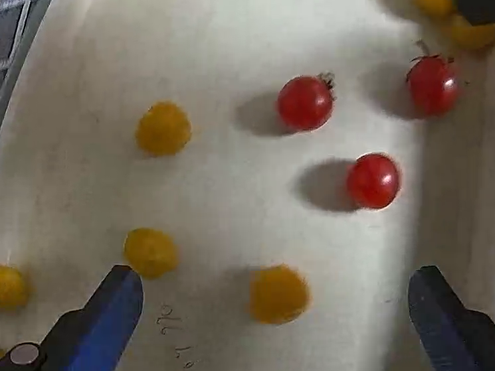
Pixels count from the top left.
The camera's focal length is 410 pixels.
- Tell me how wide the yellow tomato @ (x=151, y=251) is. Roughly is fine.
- The real width of the yellow tomato @ (x=151, y=251) is roughly 2 cm.
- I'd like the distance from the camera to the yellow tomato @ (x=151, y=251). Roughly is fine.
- The z-distance from the camera to the yellow tomato @ (x=151, y=251) is 14 cm.
